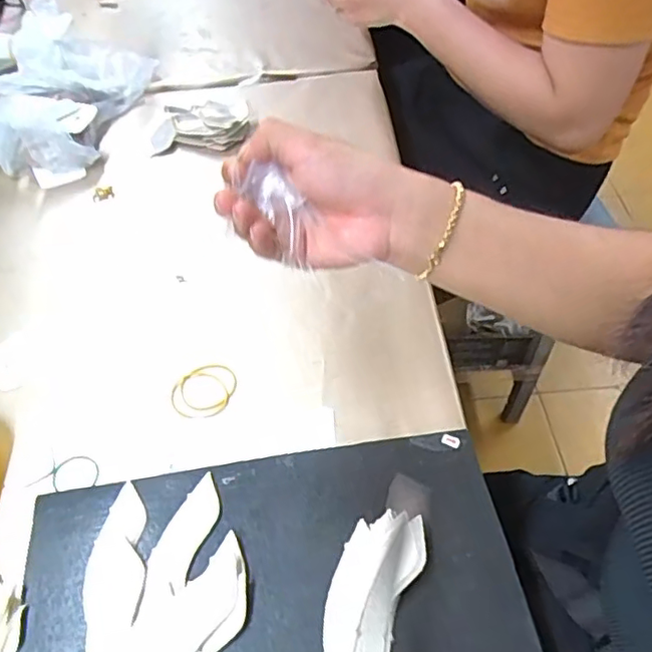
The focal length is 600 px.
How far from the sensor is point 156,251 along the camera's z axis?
0.586 meters

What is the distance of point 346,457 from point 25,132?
0.485 metres

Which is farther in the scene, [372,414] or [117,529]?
[372,414]

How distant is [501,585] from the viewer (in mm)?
353

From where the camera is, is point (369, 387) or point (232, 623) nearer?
point (232, 623)

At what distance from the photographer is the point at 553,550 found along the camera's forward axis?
0.400m

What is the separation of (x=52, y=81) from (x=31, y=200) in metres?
0.142

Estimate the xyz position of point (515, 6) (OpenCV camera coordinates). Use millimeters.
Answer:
(191, -323, 638)

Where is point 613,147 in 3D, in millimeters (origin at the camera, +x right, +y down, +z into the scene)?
(341, -210, 743)

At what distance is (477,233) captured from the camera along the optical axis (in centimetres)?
36.2

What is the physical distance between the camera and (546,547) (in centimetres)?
40.5

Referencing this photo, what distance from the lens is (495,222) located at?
369mm

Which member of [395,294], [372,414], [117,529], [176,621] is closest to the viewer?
[176,621]

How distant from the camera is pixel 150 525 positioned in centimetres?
38.2

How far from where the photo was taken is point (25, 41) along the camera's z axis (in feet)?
2.416

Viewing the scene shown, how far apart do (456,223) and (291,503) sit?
206 mm

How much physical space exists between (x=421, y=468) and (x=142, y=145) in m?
0.485

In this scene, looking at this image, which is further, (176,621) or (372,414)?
(372,414)

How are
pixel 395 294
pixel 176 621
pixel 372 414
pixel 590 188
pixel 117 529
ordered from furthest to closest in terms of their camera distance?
pixel 590 188, pixel 395 294, pixel 372 414, pixel 117 529, pixel 176 621

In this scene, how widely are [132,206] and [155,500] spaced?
35.1cm

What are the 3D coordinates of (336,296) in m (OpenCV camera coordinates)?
(0.009, -0.025, 0.531)

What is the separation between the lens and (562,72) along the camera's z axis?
591mm

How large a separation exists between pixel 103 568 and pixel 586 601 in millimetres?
295
